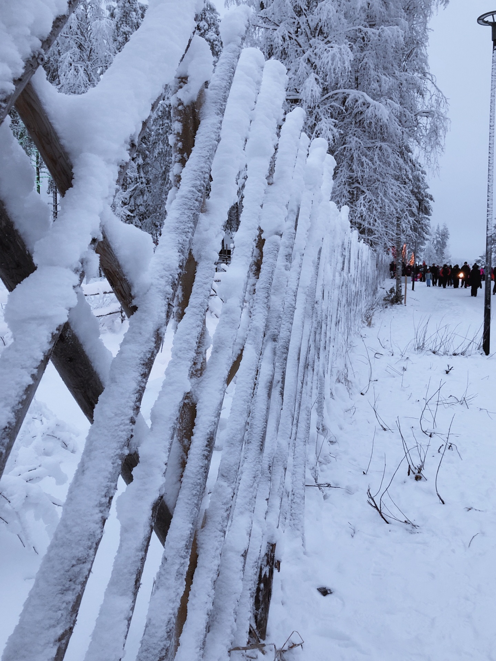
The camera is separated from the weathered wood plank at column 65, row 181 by 41.4 inches.
